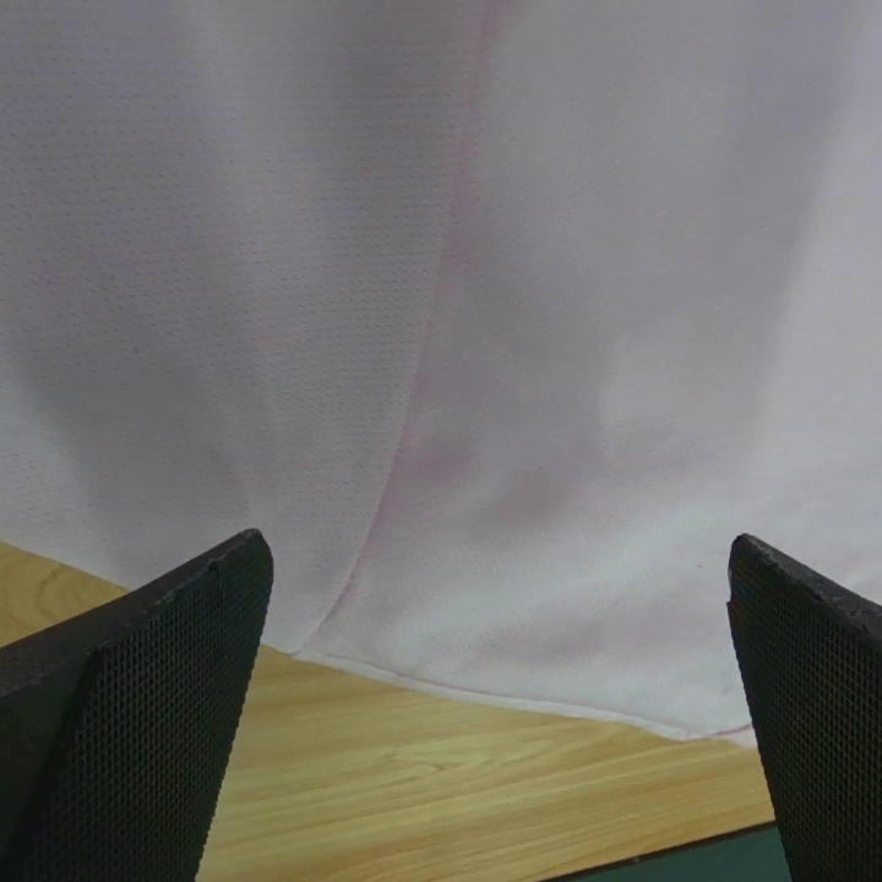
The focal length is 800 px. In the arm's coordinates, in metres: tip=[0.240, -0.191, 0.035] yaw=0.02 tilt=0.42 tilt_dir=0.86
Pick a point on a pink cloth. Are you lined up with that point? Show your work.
Pink cloth: pixel (504, 295)
Spot straight below the gripper: (457, 461)
Gap right in the image ≈ 0.011 m
Gap up in the image ≈ 0.038 m
Image right, in the arm's axes = (cos(yaw), sin(yaw)) = (cos(0.02), sin(0.02)) = (1.000, 0.020)
Image up, in the arm's axes = (-sin(yaw), cos(yaw)) = (-0.020, 1.000)
Move = gap right × image right + gap up × image up = 0.011 × (1.000, 0.020) + 0.038 × (-0.020, 1.000) = (0.010, 0.038) m
Target = tip + move = (0.240, -0.191) + (0.010, 0.038) = (0.250, -0.153) m
Distance to move = √(0.010² + 0.038²) = 0.039 m
Lined up (within 0.02 m)? 0.039 ≥ 0.02, so no
